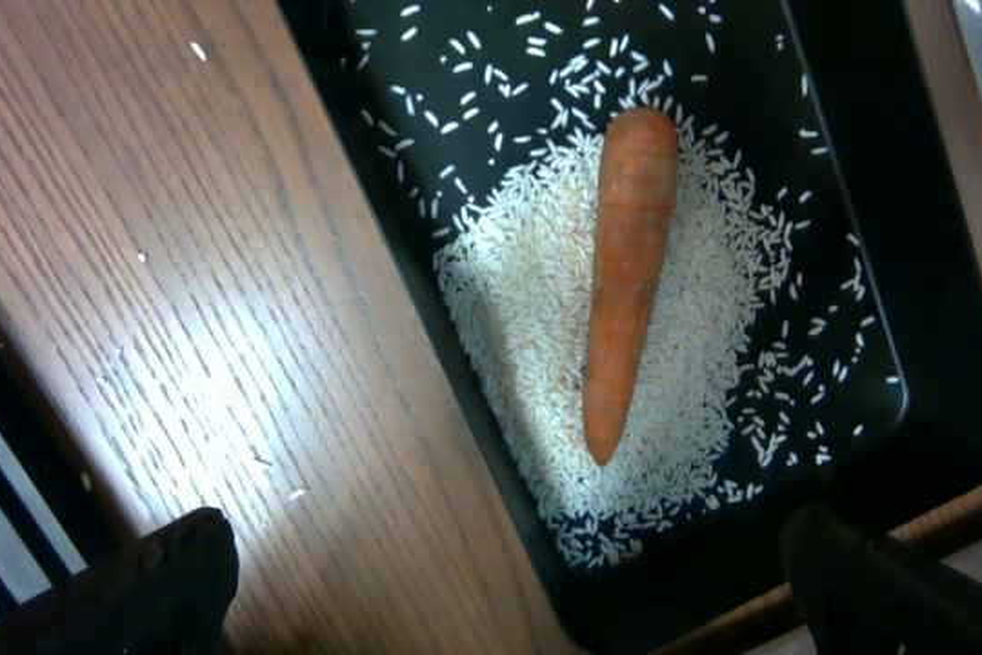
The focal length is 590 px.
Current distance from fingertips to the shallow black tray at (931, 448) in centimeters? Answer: 23.0cm
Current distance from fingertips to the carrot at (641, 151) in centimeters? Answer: 14.8cm
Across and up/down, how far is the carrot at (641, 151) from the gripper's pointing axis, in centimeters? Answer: right 4.6cm / up 3.8cm
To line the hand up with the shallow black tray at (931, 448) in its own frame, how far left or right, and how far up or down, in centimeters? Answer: right 17.7cm / down 7.9cm
